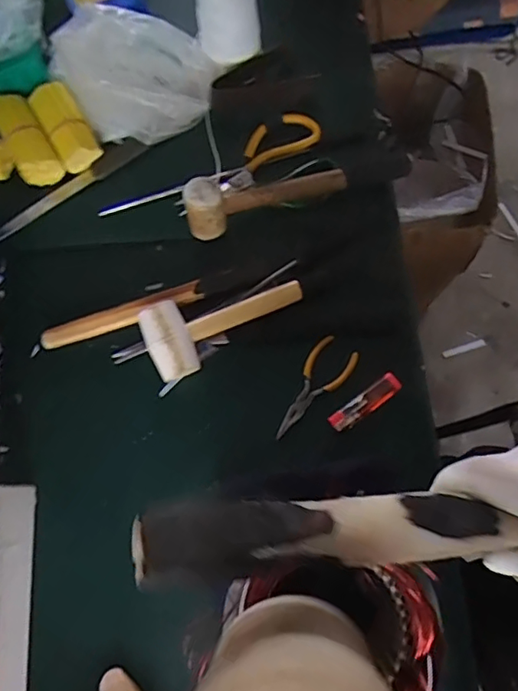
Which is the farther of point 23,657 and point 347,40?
point 347,40

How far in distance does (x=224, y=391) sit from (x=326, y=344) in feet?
0.399

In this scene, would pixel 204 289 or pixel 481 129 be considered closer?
pixel 204 289

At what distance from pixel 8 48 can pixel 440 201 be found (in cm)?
71.3

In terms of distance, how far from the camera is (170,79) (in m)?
0.684

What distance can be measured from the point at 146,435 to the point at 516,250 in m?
1.296

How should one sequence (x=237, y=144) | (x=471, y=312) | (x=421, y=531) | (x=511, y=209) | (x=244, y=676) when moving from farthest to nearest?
(x=511, y=209), (x=471, y=312), (x=237, y=144), (x=421, y=531), (x=244, y=676)

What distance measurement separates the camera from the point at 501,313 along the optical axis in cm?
141.9

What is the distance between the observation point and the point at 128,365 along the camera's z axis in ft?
1.963

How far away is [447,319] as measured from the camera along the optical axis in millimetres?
1410

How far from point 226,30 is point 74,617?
649 mm

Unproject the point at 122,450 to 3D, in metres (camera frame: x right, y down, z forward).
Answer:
(-0.146, 0.112, 0.579)

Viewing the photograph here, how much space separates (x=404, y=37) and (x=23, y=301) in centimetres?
96.0

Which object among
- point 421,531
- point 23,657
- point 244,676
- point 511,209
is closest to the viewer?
point 244,676

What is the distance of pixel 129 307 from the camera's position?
59.9 centimetres

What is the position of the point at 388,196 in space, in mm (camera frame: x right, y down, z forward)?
(155, -179, 651)

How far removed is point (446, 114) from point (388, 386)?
0.751 metres

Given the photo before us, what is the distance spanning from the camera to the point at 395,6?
3.373ft

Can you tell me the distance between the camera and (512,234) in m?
1.510

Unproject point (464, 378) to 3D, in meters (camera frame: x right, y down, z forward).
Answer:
(0.521, 0.084, 1.375)

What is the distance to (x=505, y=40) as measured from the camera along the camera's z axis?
114.4cm

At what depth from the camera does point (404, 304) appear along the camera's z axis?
60.0 centimetres

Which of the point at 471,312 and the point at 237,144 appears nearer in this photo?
the point at 237,144
